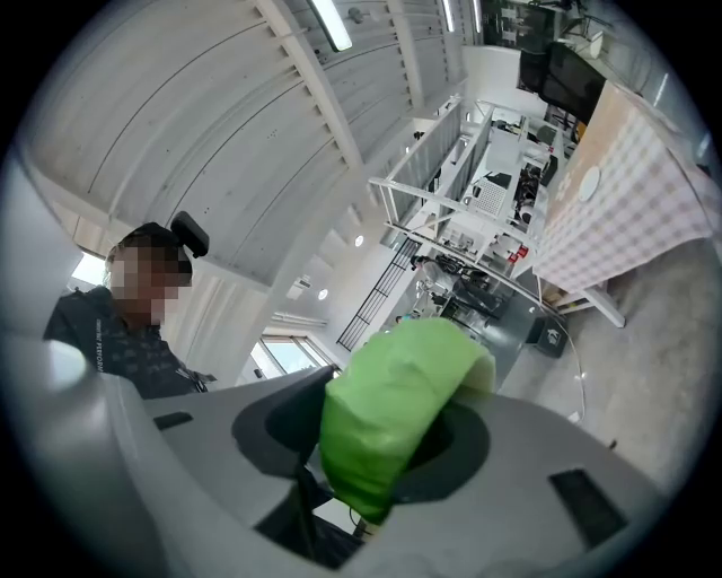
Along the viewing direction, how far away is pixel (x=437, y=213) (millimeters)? 1191 mm or so.
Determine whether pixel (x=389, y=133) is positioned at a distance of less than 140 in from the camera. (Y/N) Y
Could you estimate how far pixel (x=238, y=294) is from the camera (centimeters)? Roughly 180.1 cm.
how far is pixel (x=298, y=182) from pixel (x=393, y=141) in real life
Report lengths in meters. Around 1.534 m, point to point.
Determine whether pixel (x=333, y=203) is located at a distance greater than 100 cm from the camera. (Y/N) Y
